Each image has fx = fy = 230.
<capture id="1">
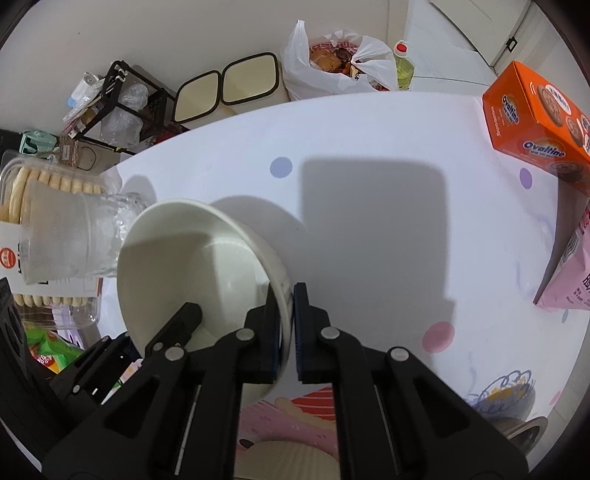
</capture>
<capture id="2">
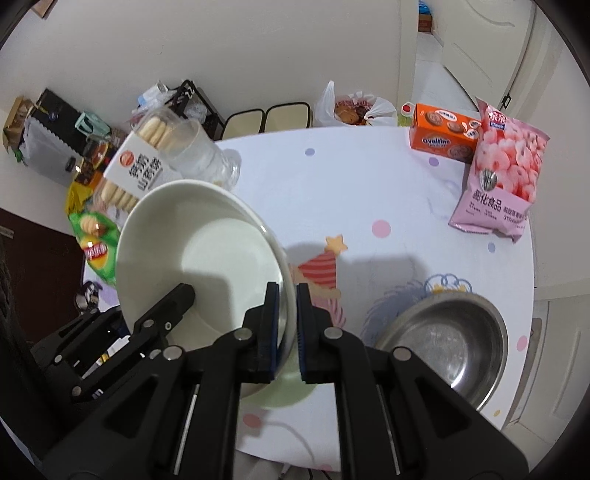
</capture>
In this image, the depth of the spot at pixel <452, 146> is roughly 23.7 centimeters.
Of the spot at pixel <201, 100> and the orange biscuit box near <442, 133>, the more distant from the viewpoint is the spot at pixel <201, 100>.
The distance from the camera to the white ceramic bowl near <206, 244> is 15.0 centimeters.
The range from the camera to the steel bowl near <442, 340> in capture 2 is 20.6 centimeters.
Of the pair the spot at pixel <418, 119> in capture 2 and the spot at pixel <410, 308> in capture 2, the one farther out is the spot at pixel <418, 119> in capture 2.
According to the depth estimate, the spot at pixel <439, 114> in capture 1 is 11.4 centimeters from the camera.
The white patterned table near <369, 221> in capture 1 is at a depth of 12.9 centimeters.
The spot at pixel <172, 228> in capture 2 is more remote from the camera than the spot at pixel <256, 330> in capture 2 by 5.3 centimeters.
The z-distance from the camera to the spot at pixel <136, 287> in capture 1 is 12.1 centimeters.
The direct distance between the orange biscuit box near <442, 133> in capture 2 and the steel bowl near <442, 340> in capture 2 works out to 26.4 centimeters.
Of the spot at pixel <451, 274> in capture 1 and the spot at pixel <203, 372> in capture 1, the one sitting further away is the spot at pixel <451, 274> in capture 1.
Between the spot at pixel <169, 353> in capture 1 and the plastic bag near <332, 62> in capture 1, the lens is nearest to the spot at pixel <169, 353> in capture 1.
